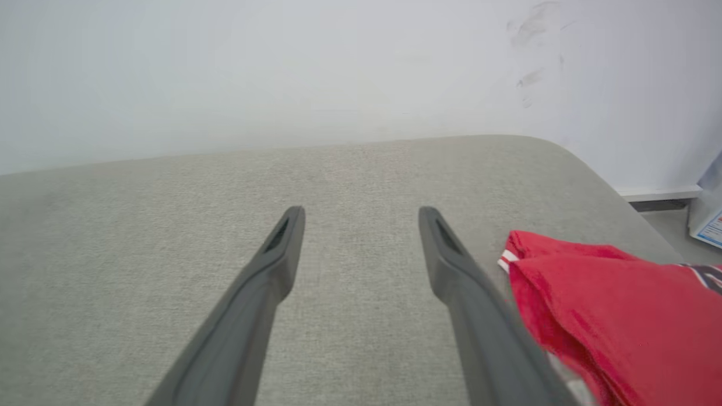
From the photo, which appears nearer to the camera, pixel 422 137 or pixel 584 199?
pixel 584 199

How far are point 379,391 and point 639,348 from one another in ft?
0.47

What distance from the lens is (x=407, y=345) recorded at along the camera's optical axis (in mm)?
192

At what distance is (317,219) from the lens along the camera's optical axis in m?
0.28

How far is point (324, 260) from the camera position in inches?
9.55

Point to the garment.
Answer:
[613, 318]

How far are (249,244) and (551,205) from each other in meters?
0.30

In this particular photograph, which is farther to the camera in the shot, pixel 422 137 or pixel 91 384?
pixel 422 137

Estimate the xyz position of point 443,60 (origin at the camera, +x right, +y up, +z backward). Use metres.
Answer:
(0.145, 0.251, -0.496)

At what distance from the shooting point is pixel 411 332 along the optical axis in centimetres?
19.7

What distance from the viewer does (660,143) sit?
1.967 feet

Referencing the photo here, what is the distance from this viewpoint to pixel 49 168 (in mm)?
631

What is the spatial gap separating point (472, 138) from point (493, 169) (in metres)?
0.10

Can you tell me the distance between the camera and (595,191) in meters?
0.32

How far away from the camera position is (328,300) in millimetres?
216

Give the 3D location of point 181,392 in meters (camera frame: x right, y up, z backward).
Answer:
(-0.033, -0.035, -0.050)

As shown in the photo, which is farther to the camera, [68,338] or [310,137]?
[310,137]

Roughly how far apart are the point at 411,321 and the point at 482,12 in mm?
491
